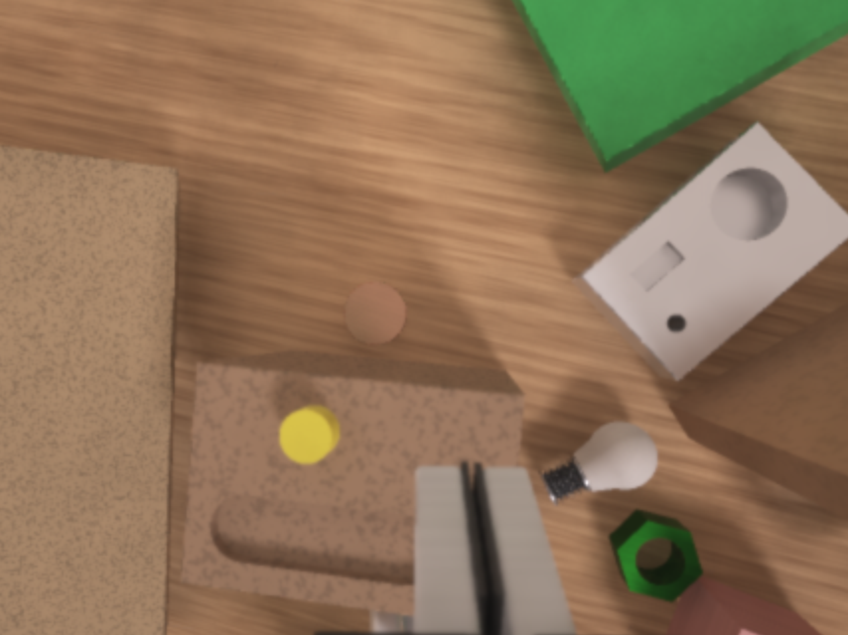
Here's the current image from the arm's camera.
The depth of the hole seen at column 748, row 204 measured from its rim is 0.9 centimeters.
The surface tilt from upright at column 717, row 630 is 0°.
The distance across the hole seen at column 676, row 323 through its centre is 0.6 centimeters.
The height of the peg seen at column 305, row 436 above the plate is 0.8 centimeters.
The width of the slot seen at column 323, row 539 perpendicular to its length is 1.8 centimeters.
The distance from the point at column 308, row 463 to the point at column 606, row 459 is 10.7 centimeters.
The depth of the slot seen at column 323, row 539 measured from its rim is 0.4 centimeters.
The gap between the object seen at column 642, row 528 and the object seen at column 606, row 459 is 1.2 centimeters.
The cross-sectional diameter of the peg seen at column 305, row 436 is 1.3 centimeters.
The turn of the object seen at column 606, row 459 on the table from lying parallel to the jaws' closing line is 27°.
